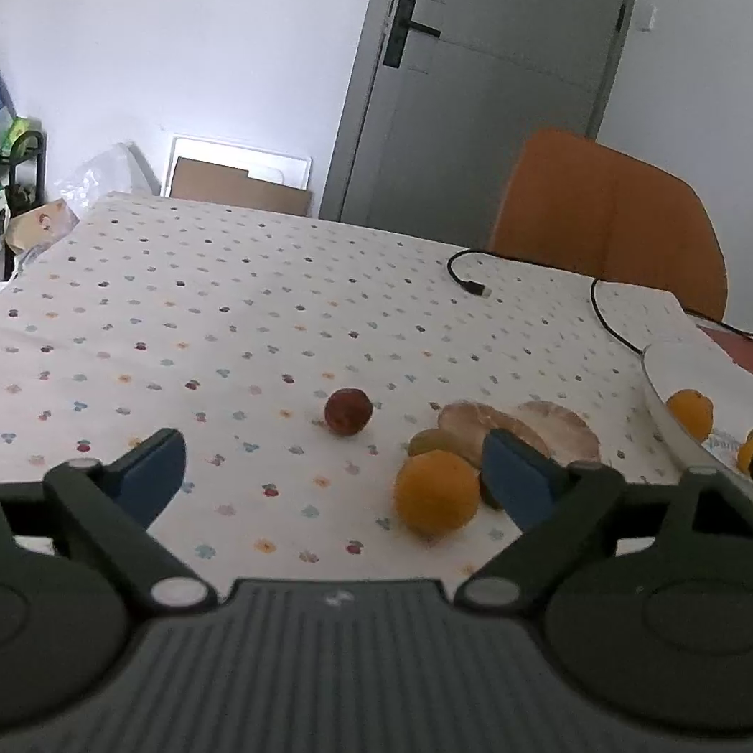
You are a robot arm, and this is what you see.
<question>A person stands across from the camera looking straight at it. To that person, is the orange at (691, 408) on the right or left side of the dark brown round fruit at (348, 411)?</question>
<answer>Left</answer>
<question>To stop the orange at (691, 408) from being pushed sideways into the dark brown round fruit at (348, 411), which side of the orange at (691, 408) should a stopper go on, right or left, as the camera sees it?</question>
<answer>Left</answer>
